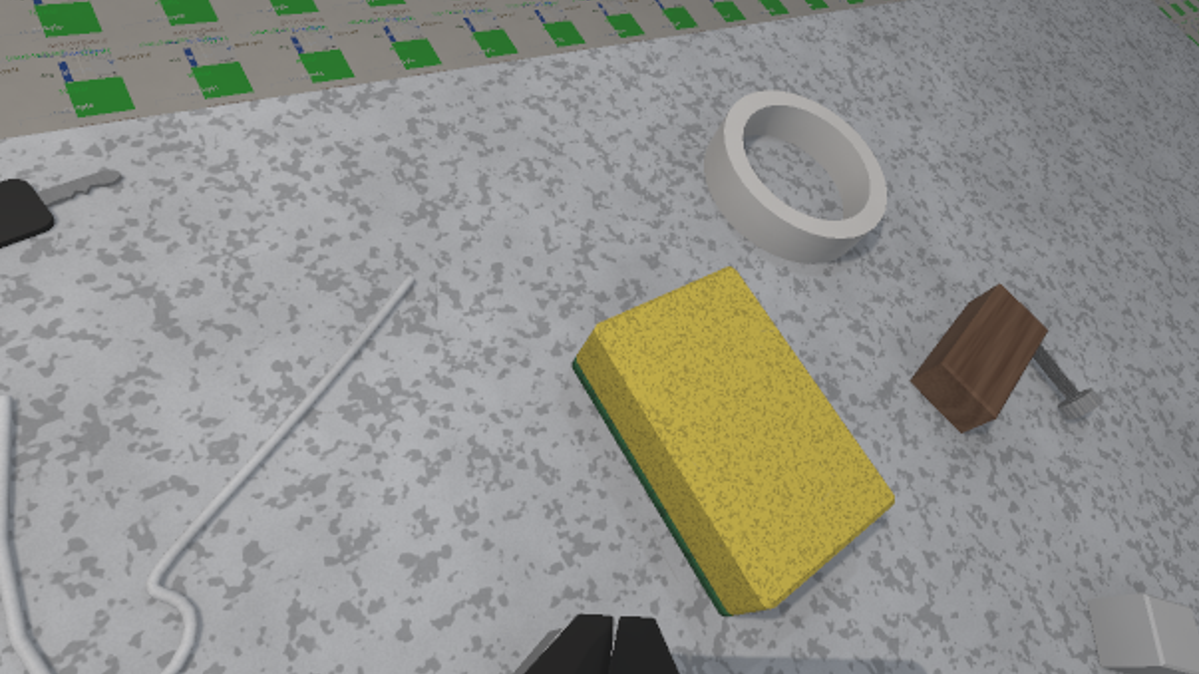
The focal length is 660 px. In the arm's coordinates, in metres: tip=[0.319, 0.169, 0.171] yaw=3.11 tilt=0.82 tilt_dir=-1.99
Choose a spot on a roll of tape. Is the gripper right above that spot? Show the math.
Roll of tape: pixel (824, 148)
Going straight down, the gripper lands at: (511, 650)
Gap right in the picture ≈ 0.140 m
Gap up in the picture ≈ 0.265 m
Picture right, in the arm's axes = (cos(yaw), sin(yaw)) = (cos(3.11), sin(3.11)) = (-1.000, 0.032)
Picture up, in the arm's axes = (-sin(yaw), cos(yaw)) = (-0.032, -1.000)
Move = gap right × picture right + gap up × picture up = 0.140 × (-1.000, 0.032) + 0.265 × (-0.032, -1.000) = (-0.148, -0.261) m
New position = tip + move = (0.319, 0.169) + (-0.148, -0.261) = (0.171, -0.092) m
Distance to move = √((-0.148)² + (-0.261)²) = 0.300 m
Lined up (within 0.02 m)? 0.300 ≥ 0.02, so no
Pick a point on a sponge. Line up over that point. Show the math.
Sponge: pixel (730, 440)
Going straight down, the gripper lands at: (511, 650)
Gap right in the picture ≈ 0.062 m
Gap up in the picture ≈ 0.069 m
Picture right, in the arm's axes = (cos(yaw), sin(yaw)) = (cos(3.11), sin(3.11)) = (-1.000, 0.032)
Picture up, in the arm's axes = (-sin(yaw), cos(yaw)) = (-0.032, -1.000)
Move = gap right × picture right + gap up × picture up = 0.062 × (-1.000, 0.032) + 0.069 × (-0.032, -1.000) = (-0.064, -0.067) m
New position = tip + move = (0.319, 0.169) + (-0.064, -0.067) = (0.255, 0.102) m
Distance to move = √((-0.064)² + (-0.067)²) = 0.093 m
Lined up before the move (within 0.02 m)? 0.093 ≥ 0.02, so no
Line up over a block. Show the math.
Block: pixel (981, 358)
Going straight down, the gripper lands at: (511, 650)
Gap right in the picture ≈ 0.203 m
Gap up in the picture ≈ 0.136 m
Picture right, in the arm's axes = (cos(yaw), sin(yaw)) = (cos(3.11), sin(3.11)) = (-1.000, 0.032)
Picture up, in the arm's axes = (-sin(yaw), cos(yaw)) = (-0.032, -1.000)
Move = gap right × picture right + gap up × picture up = 0.203 × (-1.000, 0.032) + 0.136 × (-0.032, -1.000) = (-0.207, -0.130) m
New position = tip + move = (0.319, 0.169) + (-0.207, -0.130) = (0.112, 0.039) m
Distance to move = √((-0.207)² + (-0.130)²) = 0.244 m
Lined up before the move (within 0.02 m)? 0.244 ≥ 0.02, so no
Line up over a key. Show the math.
Key: pixel (32, 205)
Going straight down, the gripper lands at: (511, 650)
Gap right in the picture ≈ -0.182 m
Gap up in the picture ≈ 0.121 m
Picture right, in the arm's axes = (cos(yaw), sin(yaw)) = (cos(3.11), sin(3.11)) = (-1.000, 0.032)
Picture up, in the arm's axes = (-sin(yaw), cos(yaw)) = (-0.032, -1.000)
Move = gap right × picture right + gap up × picture up = -0.182 × (-1.000, 0.032) + 0.121 × (-0.032, -1.000) = (0.178, -0.127) m
New position = tip + move = (0.319, 0.169) + (0.178, -0.127) = (0.497, 0.042) m
Distance to move = √(0.178² + (-0.127)²) = 0.219 m
Lined up before the move (within 0.02 m)? 0.219 ≥ 0.02, so no
